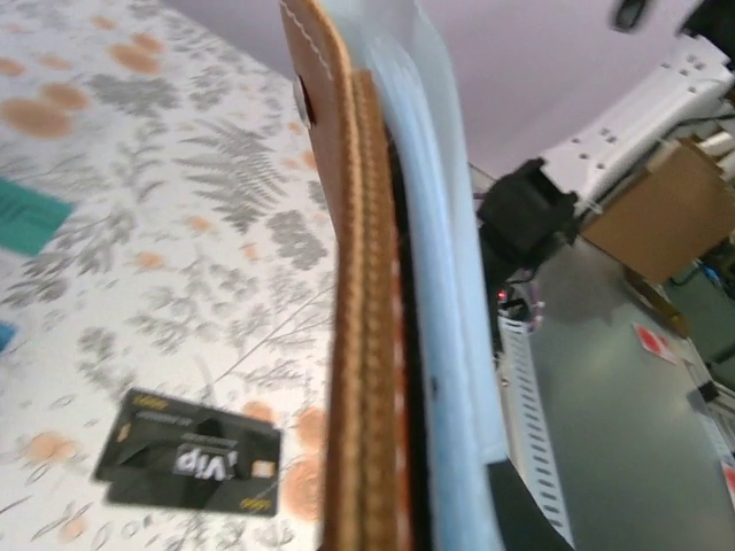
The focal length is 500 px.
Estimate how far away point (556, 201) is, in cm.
46.2
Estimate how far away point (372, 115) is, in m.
0.082
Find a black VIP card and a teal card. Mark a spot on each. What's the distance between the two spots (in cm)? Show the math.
Black VIP card: pixel (191, 456), depth ≈ 27.2 cm
Teal card: pixel (1, 212), depth ≈ 29.7 cm
Offset in the image plane ≈ 18.7 cm
Depth offset = 29.7 − 27.2 = 2.5 cm
Straight-line distance = √(offset in the image plane² + depth offset²) = √(18.7² + 2.5²) = 18.9 cm
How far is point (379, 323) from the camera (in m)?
0.064
